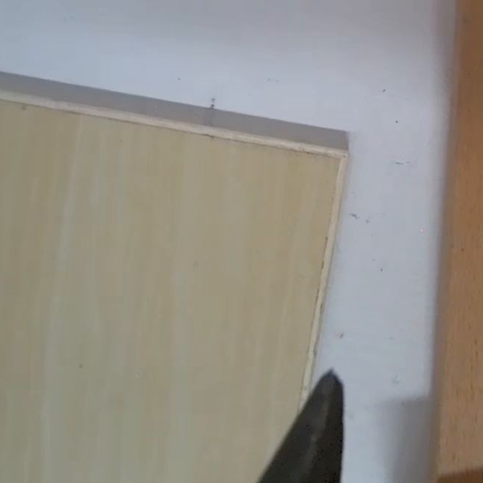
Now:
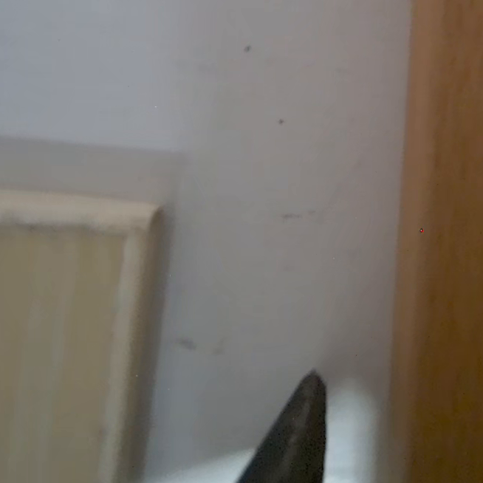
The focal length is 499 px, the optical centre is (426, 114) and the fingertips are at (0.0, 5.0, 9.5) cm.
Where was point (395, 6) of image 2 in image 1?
[443, 74]
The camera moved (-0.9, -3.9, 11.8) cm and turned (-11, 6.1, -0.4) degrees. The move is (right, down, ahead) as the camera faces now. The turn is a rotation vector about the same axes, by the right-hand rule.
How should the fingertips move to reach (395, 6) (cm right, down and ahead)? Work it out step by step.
Match in image 1: (443, 74)
Lens distortion: small
Without the rotation = (443, 74) rotated by (11, -6.1, 0.4) degrees = (390, -26)
Parallax in y = -26 − 6 = -32 px
Pixels from centre = -26 − 114 = -140 px
Depth = (focal length × move down − pixels from centre × move ahead) / parallax = (499 × (-3.9) − (-140) × 11.8) / (-32) = (-1946.1 − (-1652)) / (-32) = -294.1 / (-32) = 9.2 cm
Right of the camera = (x − centre x) × depth / focal length = (395 − 426) × 9.2 / 499 = -0.6 cm
Down from the camera = (y − centre y) × depth / focal length = (6 − 114) × 9.2 / 499 = -2.0 cm
Offset = (right, down, depth) − fingertips = (-0.6, -2.0, 9.2) − (0.0, 5.0, 9.5) = (-0.6, -7.0, -0.3) cm
Would closing now pinch that exact spot? no
